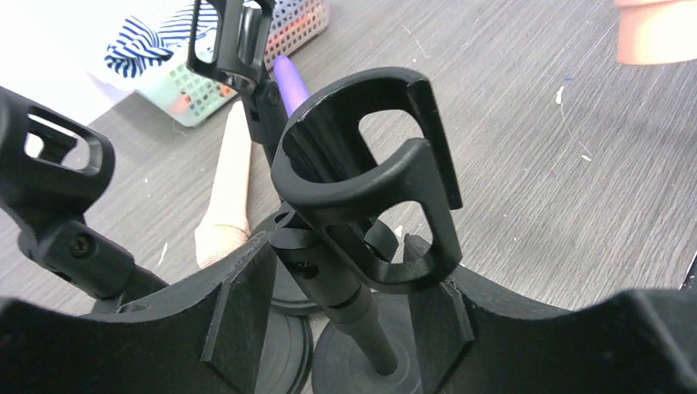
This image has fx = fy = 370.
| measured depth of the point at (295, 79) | 18 inches. |
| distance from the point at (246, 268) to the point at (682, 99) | 18 inches. |
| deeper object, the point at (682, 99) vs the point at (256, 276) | The point at (682, 99). |
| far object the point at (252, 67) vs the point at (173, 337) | The point at (252, 67). |
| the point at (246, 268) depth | 4 inches. |
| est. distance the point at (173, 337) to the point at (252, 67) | 6 inches. |
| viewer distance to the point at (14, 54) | 19 inches. |
